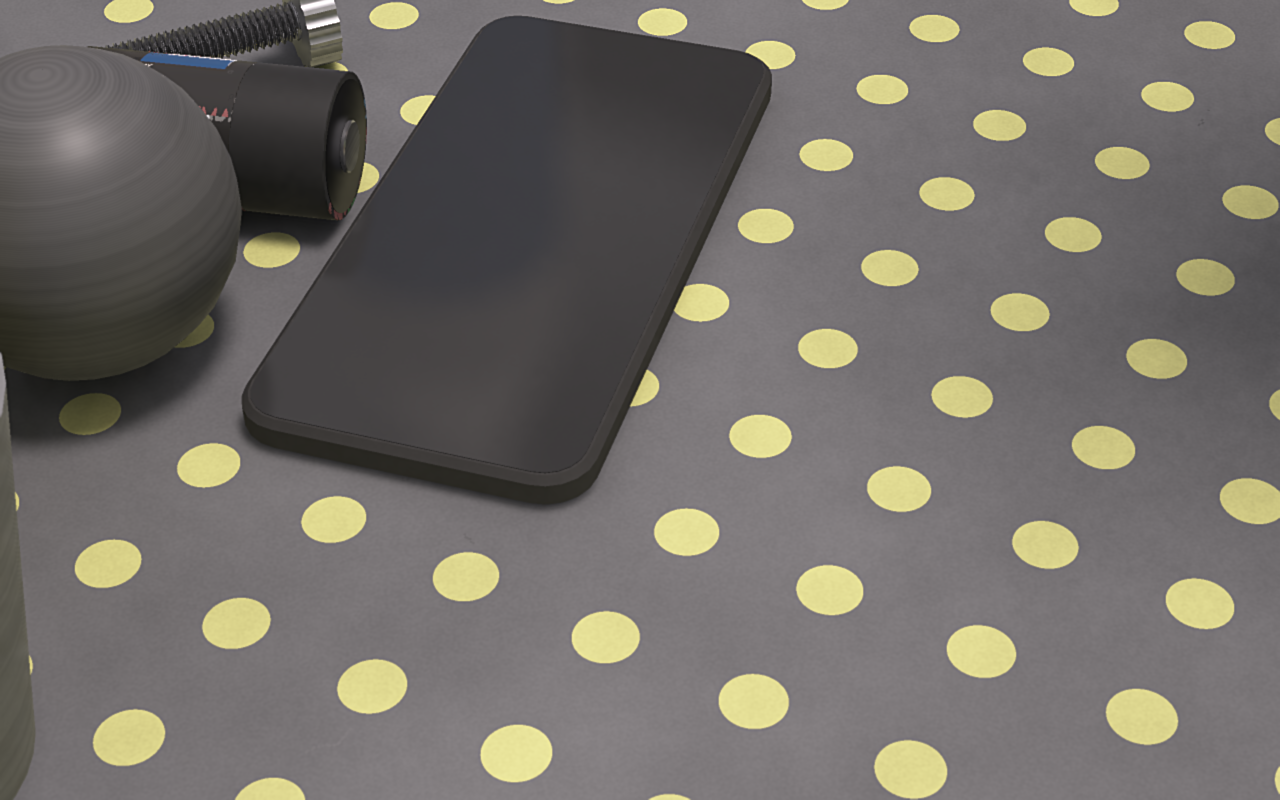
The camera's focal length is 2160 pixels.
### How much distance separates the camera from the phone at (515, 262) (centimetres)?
46.1 cm.

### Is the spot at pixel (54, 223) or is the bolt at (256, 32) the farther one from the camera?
The bolt at (256, 32).

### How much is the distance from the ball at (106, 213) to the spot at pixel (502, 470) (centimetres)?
8.9 cm.

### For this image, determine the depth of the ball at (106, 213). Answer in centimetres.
40.3 cm.

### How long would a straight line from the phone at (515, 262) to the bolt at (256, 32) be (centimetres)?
10.5 cm.

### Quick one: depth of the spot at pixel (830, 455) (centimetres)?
42.8 cm.

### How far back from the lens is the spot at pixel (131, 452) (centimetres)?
43.1 cm.

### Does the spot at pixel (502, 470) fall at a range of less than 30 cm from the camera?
Nope.

